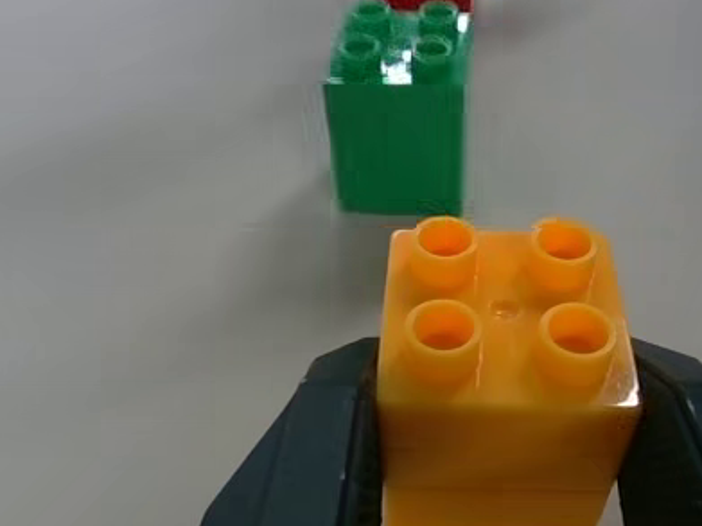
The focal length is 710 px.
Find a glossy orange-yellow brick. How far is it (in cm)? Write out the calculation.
Location: (498, 377)
Endpoints: (377, 382), (636, 386)
Apparent size = √((636 − 377)² + (386 − 382)²) = 259 px
Real size ≈ 3.1 cm
Depth = focal length × real size ÷ apparent size = 710 × 3.1 ÷ 259 = 8.5 cm
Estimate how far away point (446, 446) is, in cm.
9.0
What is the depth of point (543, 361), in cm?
8.5
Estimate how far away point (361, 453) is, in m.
0.07
